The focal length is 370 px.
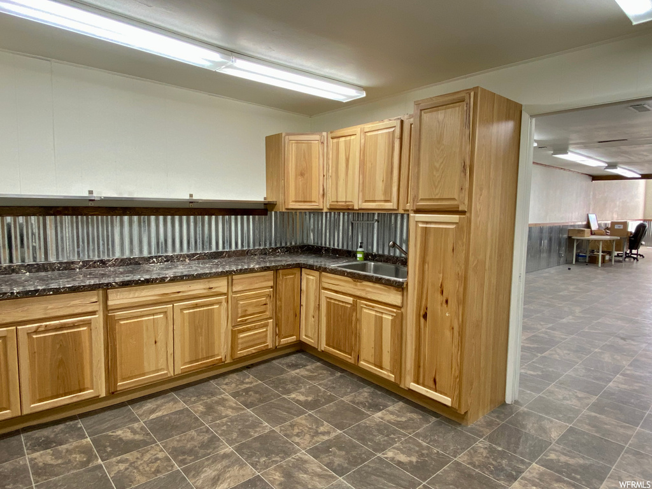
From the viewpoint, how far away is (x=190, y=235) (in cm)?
362

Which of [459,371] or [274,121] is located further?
[274,121]

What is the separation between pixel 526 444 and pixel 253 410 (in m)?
1.84

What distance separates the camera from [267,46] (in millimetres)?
2568

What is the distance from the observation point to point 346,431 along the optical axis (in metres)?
2.50

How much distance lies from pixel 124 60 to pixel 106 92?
44 centimetres

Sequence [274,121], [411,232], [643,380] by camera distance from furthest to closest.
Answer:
[274,121]
[643,380]
[411,232]

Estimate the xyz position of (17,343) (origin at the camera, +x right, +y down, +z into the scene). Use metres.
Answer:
(-1.94, 0.62, 2.35)

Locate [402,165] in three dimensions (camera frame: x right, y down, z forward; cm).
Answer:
(62, -65, 305)

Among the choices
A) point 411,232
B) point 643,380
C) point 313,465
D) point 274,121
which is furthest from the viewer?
point 274,121

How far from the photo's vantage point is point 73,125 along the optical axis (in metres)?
3.00

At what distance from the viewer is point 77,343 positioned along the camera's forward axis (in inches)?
101

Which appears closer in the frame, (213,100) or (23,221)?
(23,221)

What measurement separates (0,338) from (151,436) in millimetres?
1103

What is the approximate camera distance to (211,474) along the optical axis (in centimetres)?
206

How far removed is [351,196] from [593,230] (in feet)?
33.5

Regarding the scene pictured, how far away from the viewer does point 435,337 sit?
2.63m

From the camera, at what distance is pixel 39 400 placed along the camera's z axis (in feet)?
8.05

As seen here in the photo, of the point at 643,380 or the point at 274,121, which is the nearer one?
the point at 643,380

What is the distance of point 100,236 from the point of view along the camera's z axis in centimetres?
312

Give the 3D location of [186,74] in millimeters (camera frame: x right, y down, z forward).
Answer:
(-1163, -1418, 3127)

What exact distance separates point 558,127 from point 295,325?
4169mm

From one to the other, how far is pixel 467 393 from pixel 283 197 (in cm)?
253
